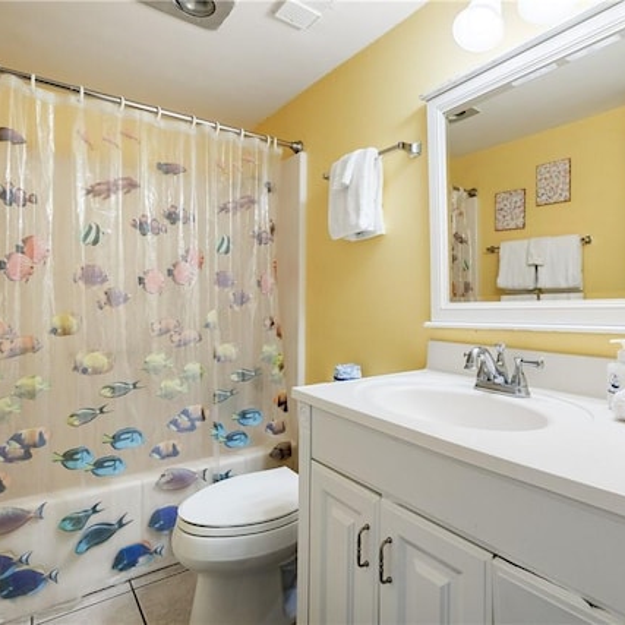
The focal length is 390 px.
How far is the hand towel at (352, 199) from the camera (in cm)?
155.5
